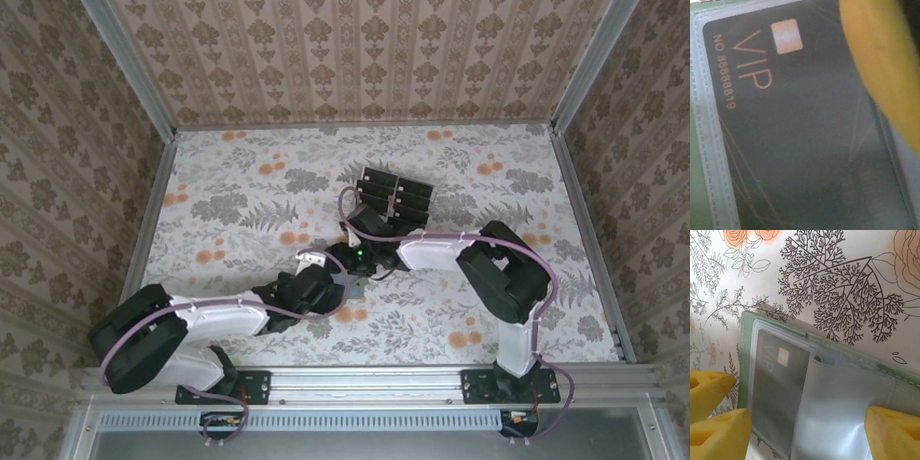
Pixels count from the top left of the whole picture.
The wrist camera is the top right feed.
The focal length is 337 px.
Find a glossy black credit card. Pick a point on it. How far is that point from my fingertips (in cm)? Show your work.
Where the fingertips would meet: at (823, 193), depth ≈ 9.4 cm
Glossy black credit card: at (806, 148), depth ≈ 10.3 cm
Forward = object depth − fingertip depth = 10.3 − 9.4 = 0.9 cm
Right of the fingertips ≈ -0.5 cm
Down from the fingertips ≈ -1.0 cm
Distance = √(forward² + right² + down²) = √(0.9² + (-0.5)² + (-1.0)²) = 1.4 cm
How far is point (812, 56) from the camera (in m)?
0.109
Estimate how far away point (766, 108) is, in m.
0.104
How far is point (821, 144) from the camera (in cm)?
10.3
